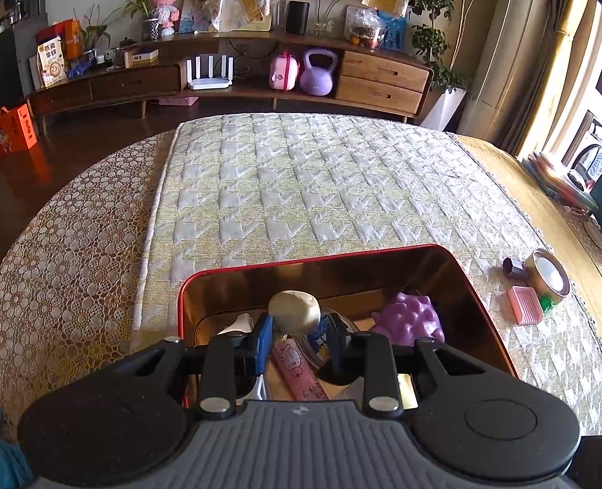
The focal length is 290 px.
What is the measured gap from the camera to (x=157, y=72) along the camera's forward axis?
1.189 metres

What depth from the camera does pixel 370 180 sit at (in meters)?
0.344

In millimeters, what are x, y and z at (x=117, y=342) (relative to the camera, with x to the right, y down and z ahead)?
(-138, 73, 175)

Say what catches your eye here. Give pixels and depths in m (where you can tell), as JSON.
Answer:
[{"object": "red tray", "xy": [380, 252], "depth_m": 0.179}, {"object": "purple spiky toy", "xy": [411, 322], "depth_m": 0.158}, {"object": "quilted tabletop", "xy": [303, 195], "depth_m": 0.307}, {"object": "pink comb", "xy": [524, 305], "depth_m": 0.237}, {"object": "pink tube", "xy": [297, 370], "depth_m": 0.160}, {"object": "tape roll", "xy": [549, 274]}]

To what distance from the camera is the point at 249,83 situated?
144.5 centimetres

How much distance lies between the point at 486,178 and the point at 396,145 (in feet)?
0.578

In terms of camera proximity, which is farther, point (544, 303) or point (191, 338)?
point (544, 303)

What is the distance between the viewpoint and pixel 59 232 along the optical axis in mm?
234

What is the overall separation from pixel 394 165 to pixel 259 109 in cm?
138.1

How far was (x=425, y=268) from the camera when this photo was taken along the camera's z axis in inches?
7.88

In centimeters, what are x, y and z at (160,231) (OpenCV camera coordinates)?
(-13.1, -1.3, 24.8)

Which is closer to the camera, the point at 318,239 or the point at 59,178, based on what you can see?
the point at 318,239

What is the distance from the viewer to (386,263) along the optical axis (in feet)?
0.626

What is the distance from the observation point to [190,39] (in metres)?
1.152

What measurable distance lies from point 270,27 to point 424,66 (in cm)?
90.0

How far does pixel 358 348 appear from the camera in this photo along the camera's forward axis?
96 mm

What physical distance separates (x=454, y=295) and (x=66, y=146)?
72.84 inches

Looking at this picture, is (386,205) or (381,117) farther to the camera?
(381,117)
